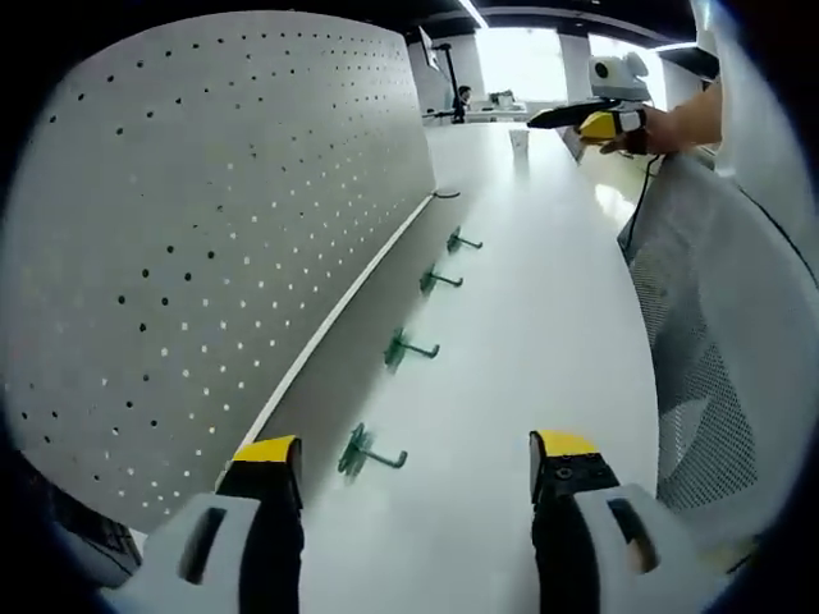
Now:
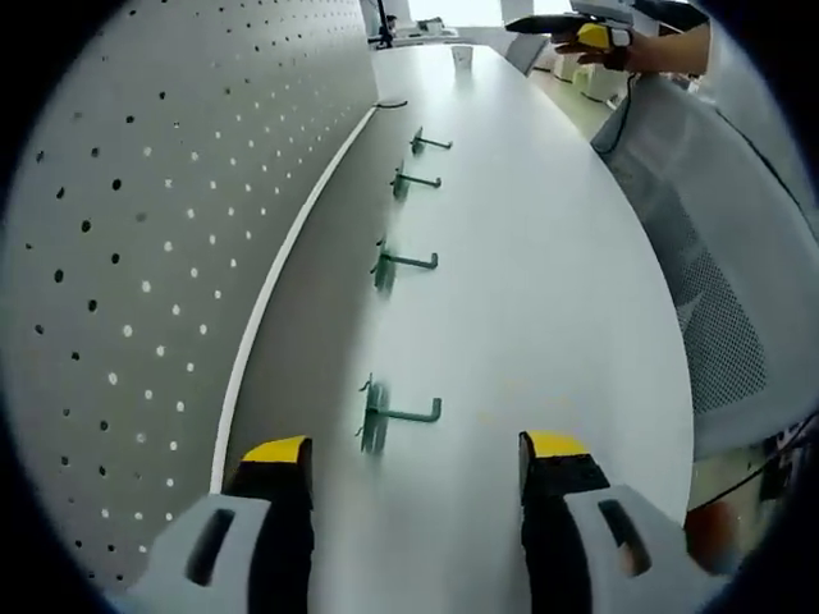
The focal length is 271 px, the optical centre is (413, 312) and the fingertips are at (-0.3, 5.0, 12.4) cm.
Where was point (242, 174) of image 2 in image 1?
[299, 253]
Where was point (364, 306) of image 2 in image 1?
[373, 378]
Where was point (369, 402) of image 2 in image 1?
[354, 440]
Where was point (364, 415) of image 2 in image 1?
[347, 448]
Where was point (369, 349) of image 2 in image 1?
[368, 410]
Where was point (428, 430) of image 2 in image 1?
[394, 473]
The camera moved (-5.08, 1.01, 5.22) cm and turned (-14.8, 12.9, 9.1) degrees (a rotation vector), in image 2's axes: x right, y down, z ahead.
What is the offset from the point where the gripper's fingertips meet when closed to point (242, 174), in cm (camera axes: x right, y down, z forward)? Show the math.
Match in image 1: (299, 253)
Lens distortion: too large to triangulate
Depth by eye ≈ 14.8 cm
Right of the camera ≈ -12.3 cm
Down from the camera ≈ -9.9 cm
From the fingertips = (right, down, depth) - fingertips = (-12.3, -9.9, 14.8) - (-0.3, 5.0, 12.4) = (-12.0, -14.9, 2.4) cm
Between the fingers? no
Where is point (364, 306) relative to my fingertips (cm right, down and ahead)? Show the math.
Match in image 1: (373, 378)
Lens distortion: small
With the camera's turn undone = (373, 378) rotated by (14.8, -12.9, -9.1) degrees = (316, 319)
Parallax in x = 316 - 364 = -48 px
Pixels from centre = 316 - 413 = -97 px
Depth = (focal length × move right - pixels from centre × move ahead) / parallax = (271 × (-5.08) - (-97) × 5.22) / (-48) = (-1376.68 - (-506.34)) / (-48) = -870.34 / (-48) = 18.1 cm
Right of the camera = (x - centre x) × depth / focal length = (364 - 413) × 18.1 / 271 = -3.3 cm
Down from the camera = (y - centre y) × depth / focal length = (306 - 312) × 18.1 / 271 = -0.4 cm
From the fingertips = (right, down, depth) - fingertips = (-3.3, -0.4, 18.1) - (-0.3, 5.0, 12.4) = (-3.0, -5.4, 5.7) cm
Between the fingers? no
